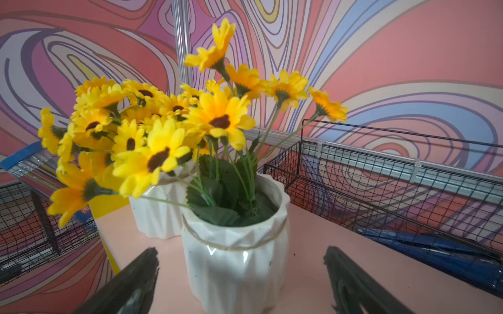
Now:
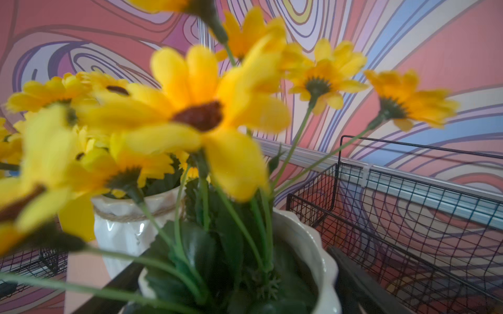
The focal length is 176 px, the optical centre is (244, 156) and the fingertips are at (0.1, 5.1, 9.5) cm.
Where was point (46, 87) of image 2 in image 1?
[101, 94]
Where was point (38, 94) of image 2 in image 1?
[95, 99]
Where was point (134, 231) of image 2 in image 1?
[164, 191]
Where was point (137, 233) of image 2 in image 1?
[166, 192]
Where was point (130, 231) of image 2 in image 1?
[160, 191]
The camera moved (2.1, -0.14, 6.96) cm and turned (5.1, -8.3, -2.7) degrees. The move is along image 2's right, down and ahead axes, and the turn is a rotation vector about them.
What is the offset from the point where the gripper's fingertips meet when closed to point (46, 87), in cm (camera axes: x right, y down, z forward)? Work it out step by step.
In image 1: (101, 94)
Lens distortion: small
With the camera's turn undone = (101, 94) rotated by (-5.1, 8.3, 2.7) degrees = (144, 111)
Disparity in x = 144 − 46 = 98 px
Pixels from centre = 144 − 244 = -100 px
Depth = (focal length × move right − pixels from centre × move ahead) ÷ disparity = (176 × 2.1 − (-100) × 6.96) ÷ 98 = (369.6 − (-696)) ÷ 98 = 1065.6 ÷ 98 = 10.9 cm
Right of the camera ≈ -12.2 cm
Down from the camera ≈ -4.0 cm
Offset = (right, down, depth) − fingertips = (-12.2, -4.0, 10.9) − (0.1, 5.1, 9.5) = (-12.3, -9.1, 1.4) cm
Between the fingers? no
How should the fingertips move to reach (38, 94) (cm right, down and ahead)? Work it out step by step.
In image 1: (95, 99)
Lens distortion: small
With the camera's turn undone = (95, 99) rotated by (-5.1, 8.3, 2.7) degrees = (139, 115)
Disparity in x = 139 − 38 = 101 px
Pixels from centre = 139 − 244 = -105 px
Depth = (focal length × move right − pixels from centre × move ahead) ÷ disparity = (176 × 2.1 − (-105) × 6.96) ÷ 101 = (369.6 − (-730.8)) ÷ 101 = 1100.4 ÷ 101 = 10.9 cm
Right of the camera ≈ -12.7 cm
Down from the camera ≈ -3.6 cm
Offset = (right, down, depth) − fingertips = (-12.7, -3.6, 10.9) − (0.1, 5.1, 9.5) = (-12.8, -8.7, 1.4) cm
Between the fingers? no
